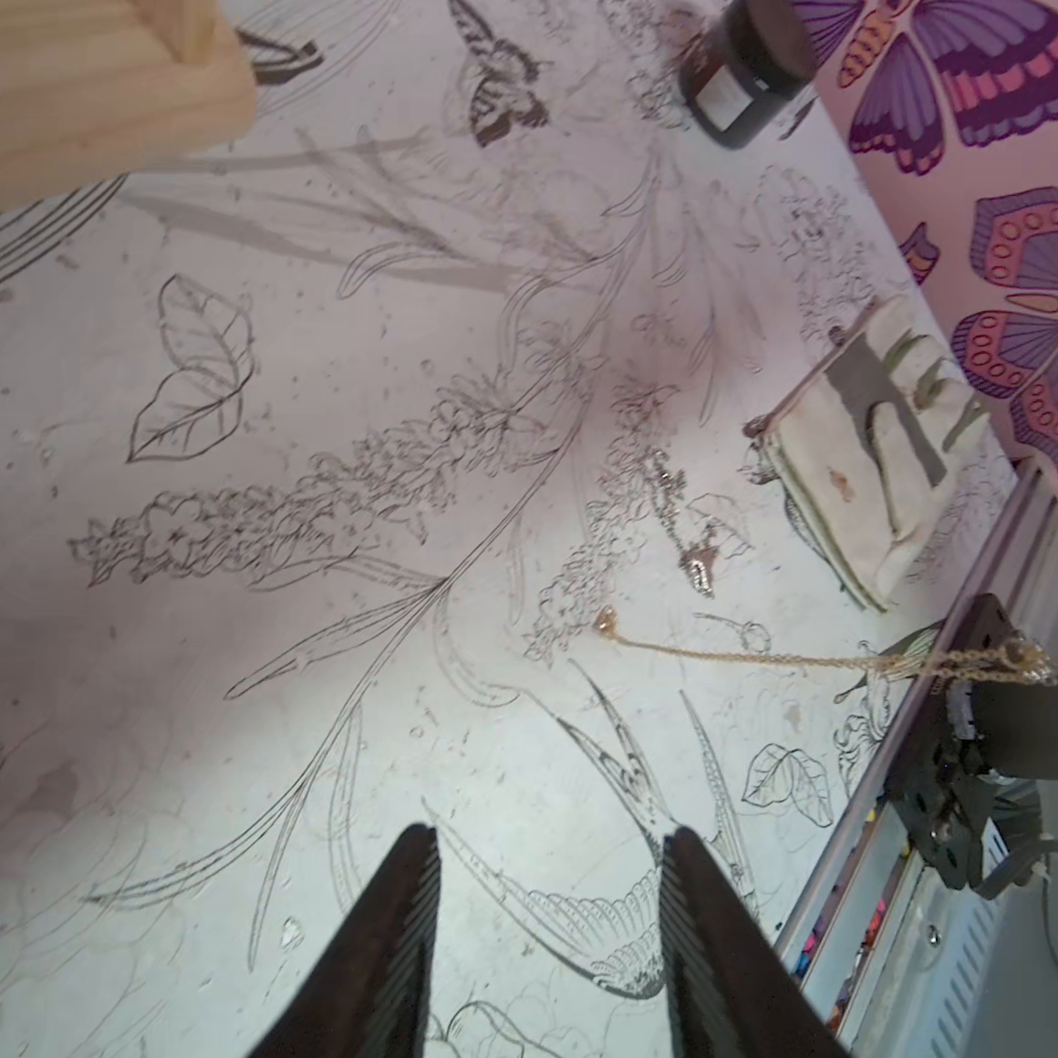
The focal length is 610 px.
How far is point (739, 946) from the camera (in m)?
0.069
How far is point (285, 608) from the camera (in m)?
0.203
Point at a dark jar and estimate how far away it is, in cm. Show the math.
Pixel: (751, 58)
Edges: (710, 30), (786, 105)
Apparent size = √((786 - 710)² + (105 - 30)²) = 107 px
Real size ≈ 6.5 cm
Depth = focal length × real size / apparent size = 610 × 6.5 / 107 = 37.1 cm
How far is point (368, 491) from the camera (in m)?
0.227
